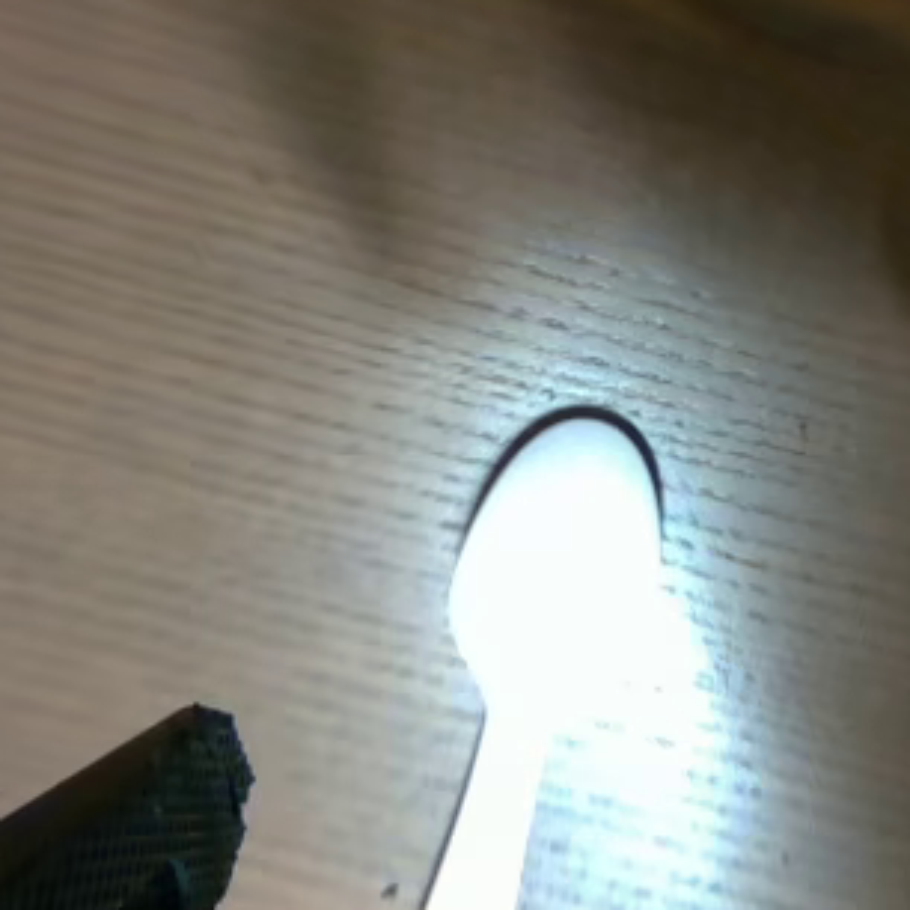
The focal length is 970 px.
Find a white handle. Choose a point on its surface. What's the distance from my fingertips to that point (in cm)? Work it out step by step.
Where the fingertips would meet: at (569, 762), depth ≈ 9.5 cm
White handle: at (483, 890), depth ≈ 19.3 cm
Ahead = object depth - fingertip depth = 19.3 - 9.5 = 9.8 cm
Right of the fingertips ≈ -1.8 cm
Down from the fingertips ≈ 6.0 cm
Straight-line distance = √(ahead² + right² + down²) = √(9.8² + (-1.8)² + 6.0²) = 11.6 cm
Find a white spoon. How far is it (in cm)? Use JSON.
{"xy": [560, 554], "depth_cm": 16.2}
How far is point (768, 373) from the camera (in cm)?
15.2
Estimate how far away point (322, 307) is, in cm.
15.3
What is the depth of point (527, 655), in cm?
17.1
